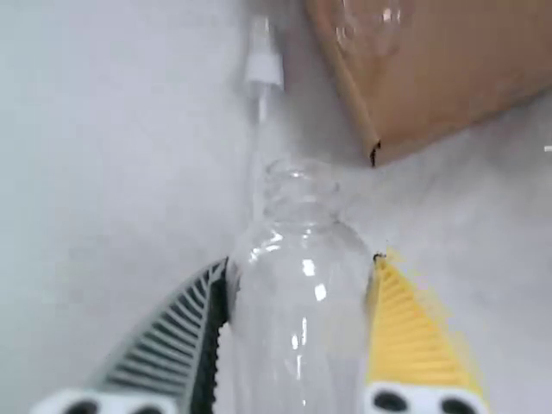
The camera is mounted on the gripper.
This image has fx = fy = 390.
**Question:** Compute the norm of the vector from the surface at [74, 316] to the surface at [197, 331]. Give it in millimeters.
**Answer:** 208 millimeters

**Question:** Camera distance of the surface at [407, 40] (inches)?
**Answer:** 8.2 inches

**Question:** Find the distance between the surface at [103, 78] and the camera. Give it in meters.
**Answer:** 0.263 meters

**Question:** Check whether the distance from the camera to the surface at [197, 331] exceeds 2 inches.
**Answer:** Yes

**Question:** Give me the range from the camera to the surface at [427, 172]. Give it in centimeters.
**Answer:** 20.9 centimeters

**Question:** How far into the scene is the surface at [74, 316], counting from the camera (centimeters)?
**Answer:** 26.2 centimeters

